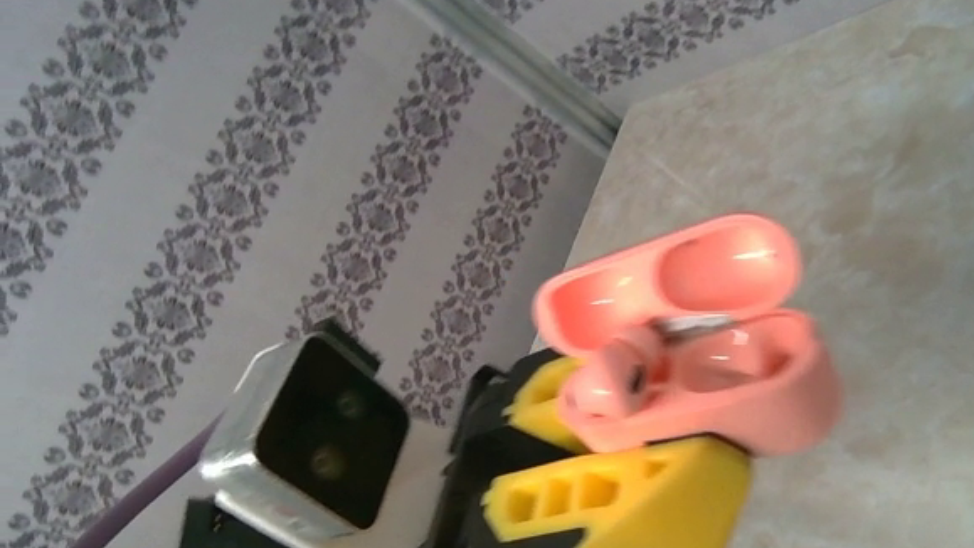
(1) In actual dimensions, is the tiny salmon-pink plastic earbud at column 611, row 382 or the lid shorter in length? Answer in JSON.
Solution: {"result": "tiny salmon-pink plastic earbud"}
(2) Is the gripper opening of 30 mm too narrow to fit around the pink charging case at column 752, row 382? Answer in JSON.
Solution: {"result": true}
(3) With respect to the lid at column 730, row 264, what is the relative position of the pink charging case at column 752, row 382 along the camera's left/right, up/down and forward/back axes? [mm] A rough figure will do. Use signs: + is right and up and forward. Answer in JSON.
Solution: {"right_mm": 4, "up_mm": -25, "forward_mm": -3}
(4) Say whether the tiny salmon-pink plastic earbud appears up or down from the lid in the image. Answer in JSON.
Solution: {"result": "down"}
